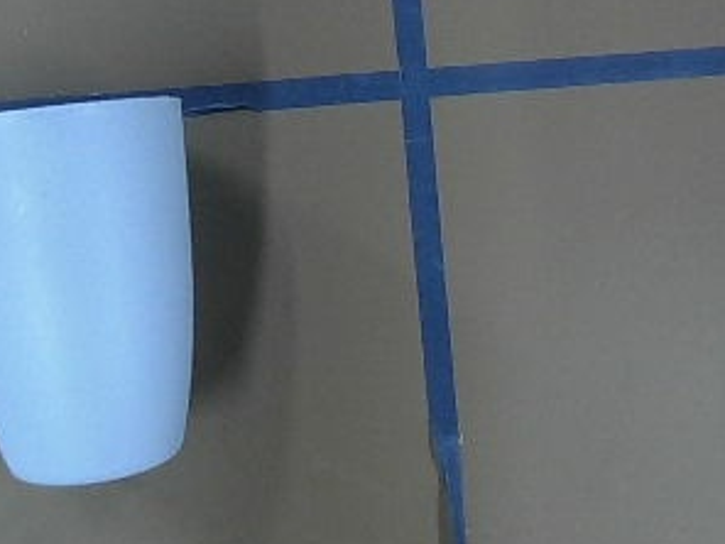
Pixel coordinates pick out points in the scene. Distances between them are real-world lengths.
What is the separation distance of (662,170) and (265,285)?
5.59 inches

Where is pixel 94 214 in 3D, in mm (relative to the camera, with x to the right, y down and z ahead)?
(-74, -16, 312)

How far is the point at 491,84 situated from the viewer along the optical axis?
1.286 feet

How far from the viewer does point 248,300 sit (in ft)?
1.244

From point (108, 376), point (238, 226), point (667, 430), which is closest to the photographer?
point (108, 376)

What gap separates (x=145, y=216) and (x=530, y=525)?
17.5cm

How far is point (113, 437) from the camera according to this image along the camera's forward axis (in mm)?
320

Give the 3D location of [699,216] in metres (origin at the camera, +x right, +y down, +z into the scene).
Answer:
(0.115, -0.019, 0.405)

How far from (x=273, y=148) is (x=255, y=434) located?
9.6 cm

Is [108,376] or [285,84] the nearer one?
[108,376]

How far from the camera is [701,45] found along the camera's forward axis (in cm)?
40.4

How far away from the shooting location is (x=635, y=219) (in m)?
0.401

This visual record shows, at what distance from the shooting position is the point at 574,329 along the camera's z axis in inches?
15.64

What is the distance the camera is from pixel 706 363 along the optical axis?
406 millimetres

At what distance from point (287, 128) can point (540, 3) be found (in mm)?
95

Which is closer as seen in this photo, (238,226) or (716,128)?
(238,226)

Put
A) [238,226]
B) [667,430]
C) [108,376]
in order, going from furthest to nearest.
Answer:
[667,430] → [238,226] → [108,376]

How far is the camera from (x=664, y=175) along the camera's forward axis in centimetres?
40.3

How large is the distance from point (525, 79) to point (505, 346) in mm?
91

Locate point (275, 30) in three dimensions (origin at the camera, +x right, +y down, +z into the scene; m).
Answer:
(-0.029, -0.080, 0.380)

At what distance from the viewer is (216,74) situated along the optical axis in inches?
14.83

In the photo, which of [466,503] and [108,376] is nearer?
[108,376]

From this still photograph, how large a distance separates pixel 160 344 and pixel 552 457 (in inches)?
5.85
